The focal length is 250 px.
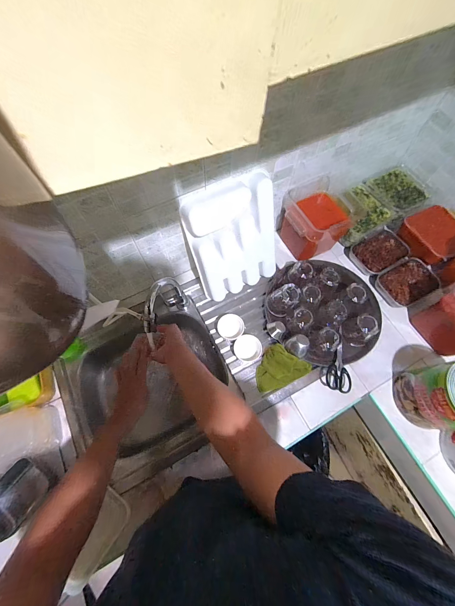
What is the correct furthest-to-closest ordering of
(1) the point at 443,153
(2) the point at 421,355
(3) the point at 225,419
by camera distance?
(1) the point at 443,153 > (2) the point at 421,355 > (3) the point at 225,419

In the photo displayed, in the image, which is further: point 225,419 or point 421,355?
point 421,355

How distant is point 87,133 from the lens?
140 millimetres

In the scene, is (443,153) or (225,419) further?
(443,153)

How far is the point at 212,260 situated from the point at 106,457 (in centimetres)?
50.1

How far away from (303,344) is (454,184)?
0.729 meters

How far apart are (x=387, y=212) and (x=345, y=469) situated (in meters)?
1.029

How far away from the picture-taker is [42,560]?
0.954 feet

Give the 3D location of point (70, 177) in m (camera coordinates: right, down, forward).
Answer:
(-0.098, -0.078, 0.153)

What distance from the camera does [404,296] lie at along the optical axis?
0.785 metres

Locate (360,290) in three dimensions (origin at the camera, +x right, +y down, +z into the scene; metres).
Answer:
(0.392, -0.036, 0.746)

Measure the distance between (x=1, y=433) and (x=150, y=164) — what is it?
746 millimetres

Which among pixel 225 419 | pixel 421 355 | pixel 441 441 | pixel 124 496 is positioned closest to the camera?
pixel 225 419

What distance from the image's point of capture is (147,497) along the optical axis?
57.6 centimetres

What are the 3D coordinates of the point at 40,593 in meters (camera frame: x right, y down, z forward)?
(-0.224, 0.347, 0.272)

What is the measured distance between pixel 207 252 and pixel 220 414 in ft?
1.321

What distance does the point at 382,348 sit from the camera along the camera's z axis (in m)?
0.729

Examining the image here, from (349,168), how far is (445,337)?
0.579m

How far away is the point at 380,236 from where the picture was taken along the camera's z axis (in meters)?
0.874

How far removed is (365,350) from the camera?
709 mm

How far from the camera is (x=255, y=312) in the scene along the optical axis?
2.688 ft

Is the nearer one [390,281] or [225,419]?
[225,419]

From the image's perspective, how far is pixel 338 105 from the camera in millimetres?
580
